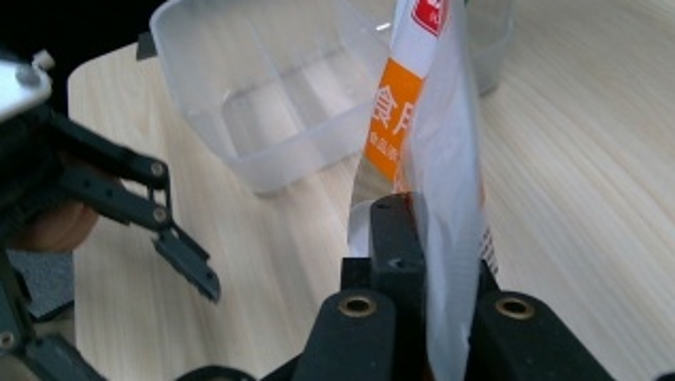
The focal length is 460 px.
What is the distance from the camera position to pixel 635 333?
235 millimetres

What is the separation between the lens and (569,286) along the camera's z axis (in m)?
0.257

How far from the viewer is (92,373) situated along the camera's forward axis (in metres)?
0.194

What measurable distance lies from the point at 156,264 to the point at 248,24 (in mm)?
200

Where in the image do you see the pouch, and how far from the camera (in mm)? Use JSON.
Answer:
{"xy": [433, 154], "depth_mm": 82}

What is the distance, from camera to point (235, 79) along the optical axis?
407 mm

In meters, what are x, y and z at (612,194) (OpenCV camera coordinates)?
(0.175, 0.003, 0.284)

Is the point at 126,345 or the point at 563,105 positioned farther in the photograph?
the point at 563,105

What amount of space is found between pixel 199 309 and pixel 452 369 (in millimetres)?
257

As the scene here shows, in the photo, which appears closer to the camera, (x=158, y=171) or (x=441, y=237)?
(x=441, y=237)

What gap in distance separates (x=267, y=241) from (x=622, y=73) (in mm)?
294

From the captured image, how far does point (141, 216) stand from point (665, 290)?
0.275m

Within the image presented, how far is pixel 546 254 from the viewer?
0.888 feet

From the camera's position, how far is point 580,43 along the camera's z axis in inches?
14.53

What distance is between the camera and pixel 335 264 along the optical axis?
0.977 ft

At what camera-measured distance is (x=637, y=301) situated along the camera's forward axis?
24.4cm

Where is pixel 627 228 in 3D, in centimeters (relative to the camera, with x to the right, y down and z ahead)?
(17.5, 2.3, 26.9)

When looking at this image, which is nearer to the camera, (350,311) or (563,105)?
(350,311)
